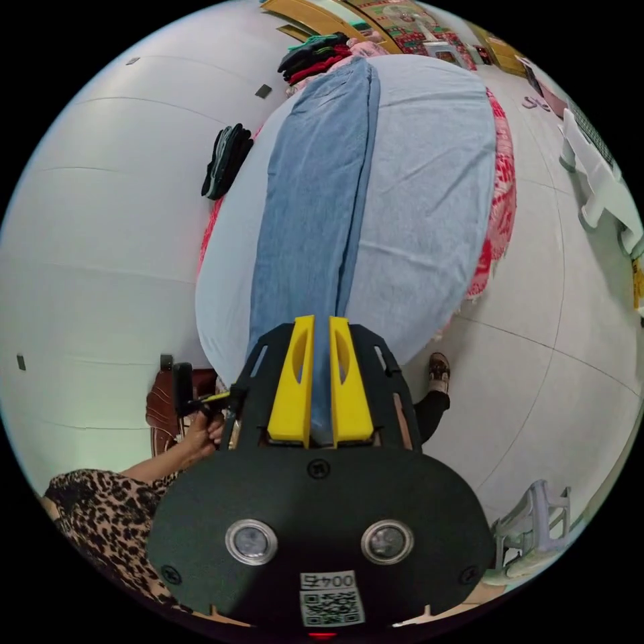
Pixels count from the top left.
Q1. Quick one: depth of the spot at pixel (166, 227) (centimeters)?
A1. Roughly 97.2 cm.

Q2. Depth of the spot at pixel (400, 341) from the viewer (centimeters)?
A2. Depth: 24.2 cm.

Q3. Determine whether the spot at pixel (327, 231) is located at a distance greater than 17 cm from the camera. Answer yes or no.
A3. yes

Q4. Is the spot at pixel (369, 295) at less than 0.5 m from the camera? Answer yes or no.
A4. yes

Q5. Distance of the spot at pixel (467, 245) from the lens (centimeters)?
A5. It's about 16.6 cm away.

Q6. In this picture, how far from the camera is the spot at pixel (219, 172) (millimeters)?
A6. Around 728 mm.

